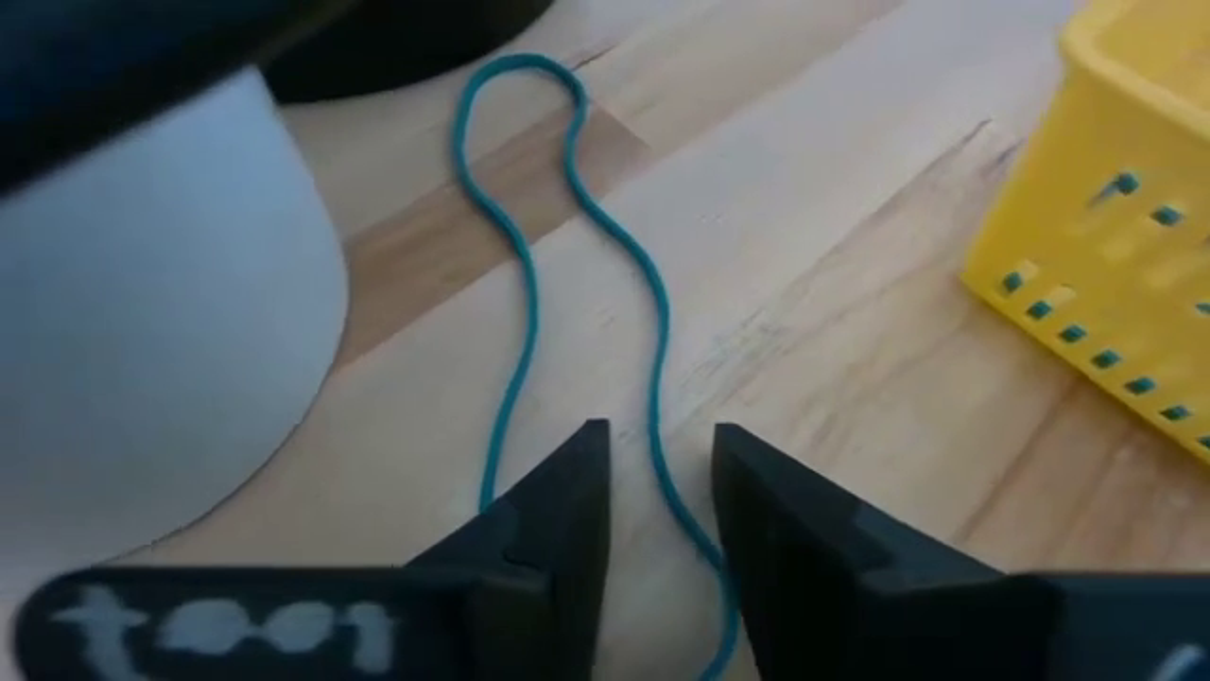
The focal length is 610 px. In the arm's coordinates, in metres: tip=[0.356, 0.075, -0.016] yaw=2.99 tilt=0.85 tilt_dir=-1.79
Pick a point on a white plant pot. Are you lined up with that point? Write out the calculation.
White plant pot: pixel (174, 284)
Where the gripper would land if it went straight down: (665, 454)
Gap right in the image ≈ -0.068 m
Gap up in the image ≈ 0.008 m
Image right, in the arm's axes = (cos(yaw), sin(yaw)) = (cos(2.99), sin(2.99)) = (-0.989, 0.151)
Image up, in the arm's axes = (-sin(yaw), cos(yaw)) = (-0.151, -0.989)
Move = gap right * image right + gap up * image up = -0.068 * (-0.989, 0.151) + 0.008 * (-0.151, -0.989) = (0.066, -0.018) m
Goal = tip + move = (0.356, 0.075) + (0.066, -0.018) = (0.422, 0.057) m
Length of the move = sqrt(0.066^2 + (-0.018)^2) = 0.068 m
Lined up (within 0.02 m)? 0.068 >= 0.02, so no
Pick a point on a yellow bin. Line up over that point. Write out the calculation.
Yellow bin: pixel (1089, 256)
Where the gripper would land if it went straight down: (665, 454)
Gap right in the image ≈ 0.063 m
Gap up in the image ≈ 0.023 m
Image right, in the arm's axes = (cos(yaw), sin(yaw)) = (cos(2.99), sin(2.99)) = (-0.989, 0.151)
Image up, in the arm's axes = (-sin(yaw), cos(yaw)) = (-0.151, -0.989)
Move = gap right * image right + gap up * image up = 0.063 * (-0.989, 0.151) + 0.023 * (-0.151, -0.989) = (-0.066, -0.013) m
Goal = tip + move = (0.356, 0.075) + (-0.066, -0.013) = (0.290, 0.062) m
Length of the move = sqrt((-0.066)^2 + (-0.013)^2) = 0.067 m
Lined up before moving (within 0.02 m)? 0.067 >= 0.02, so no
